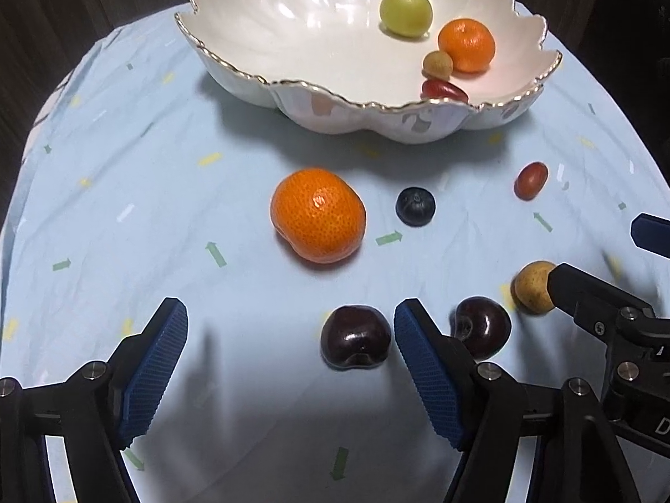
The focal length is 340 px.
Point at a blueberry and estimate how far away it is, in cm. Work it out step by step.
Pixel: (414, 207)
Opposite edges: (415, 187), (415, 227)
Span in the image = 227 - 187 = 40 px
Real span ≈ 2.1 cm
Distance from the camera = focal length · real span / span in the image = 340 · 2.1 / 40 = 17.9 cm
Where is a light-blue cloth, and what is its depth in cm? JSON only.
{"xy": [117, 225], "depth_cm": 18.6}
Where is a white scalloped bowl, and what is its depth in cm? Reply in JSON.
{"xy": [294, 20], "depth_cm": 28.7}
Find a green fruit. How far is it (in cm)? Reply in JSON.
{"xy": [406, 10], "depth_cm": 24.0}
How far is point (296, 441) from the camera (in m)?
0.12
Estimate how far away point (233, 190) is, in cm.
19.4
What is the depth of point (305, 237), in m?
0.14
